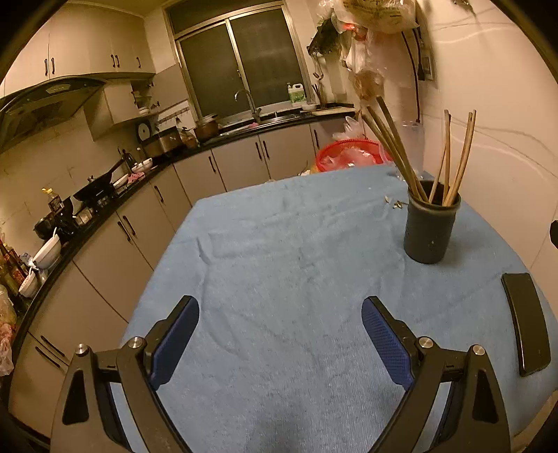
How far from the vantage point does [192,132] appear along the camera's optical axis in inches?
63.83

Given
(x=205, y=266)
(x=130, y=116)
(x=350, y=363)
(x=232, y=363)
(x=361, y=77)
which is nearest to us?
(x=350, y=363)

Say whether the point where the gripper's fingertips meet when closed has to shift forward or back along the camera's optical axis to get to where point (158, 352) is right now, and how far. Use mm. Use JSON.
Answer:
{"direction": "back", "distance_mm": 67}

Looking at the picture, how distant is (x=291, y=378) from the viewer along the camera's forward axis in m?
0.189

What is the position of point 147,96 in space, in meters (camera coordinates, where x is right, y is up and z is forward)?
(-1.289, 1.404, 1.456)

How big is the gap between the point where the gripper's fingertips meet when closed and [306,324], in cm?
13.2

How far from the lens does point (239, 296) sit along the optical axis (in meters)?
0.298

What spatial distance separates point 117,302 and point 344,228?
105.0cm

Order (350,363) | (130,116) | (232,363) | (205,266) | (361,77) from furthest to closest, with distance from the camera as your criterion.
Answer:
(130,116) > (361,77) > (205,266) > (232,363) > (350,363)

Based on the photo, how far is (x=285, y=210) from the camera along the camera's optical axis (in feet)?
1.516

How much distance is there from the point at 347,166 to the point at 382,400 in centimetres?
71.6

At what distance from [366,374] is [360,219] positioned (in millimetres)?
279

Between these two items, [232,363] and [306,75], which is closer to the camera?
[232,363]

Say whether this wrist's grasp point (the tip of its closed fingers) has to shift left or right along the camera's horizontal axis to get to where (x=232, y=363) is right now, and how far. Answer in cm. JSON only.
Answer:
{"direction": "left", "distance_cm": 5.3}

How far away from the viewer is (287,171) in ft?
5.008

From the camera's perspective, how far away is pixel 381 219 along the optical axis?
14.42 inches

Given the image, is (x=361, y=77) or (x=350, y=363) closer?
(x=350, y=363)

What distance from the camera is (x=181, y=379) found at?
20.1 cm

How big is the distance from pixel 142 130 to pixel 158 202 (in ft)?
3.203

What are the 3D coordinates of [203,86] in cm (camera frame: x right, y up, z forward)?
(-72.5, 148.3, 158.7)

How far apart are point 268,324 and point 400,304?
0.551 ft

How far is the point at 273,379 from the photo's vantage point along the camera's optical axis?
0.629ft

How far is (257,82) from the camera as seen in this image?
1605 mm

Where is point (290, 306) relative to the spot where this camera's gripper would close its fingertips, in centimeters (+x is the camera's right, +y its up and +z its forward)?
(1.6, -5.2, 13.5)

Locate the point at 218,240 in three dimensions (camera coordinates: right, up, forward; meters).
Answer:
(-0.124, -0.002, 0.430)

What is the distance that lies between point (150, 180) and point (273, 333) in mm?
1364
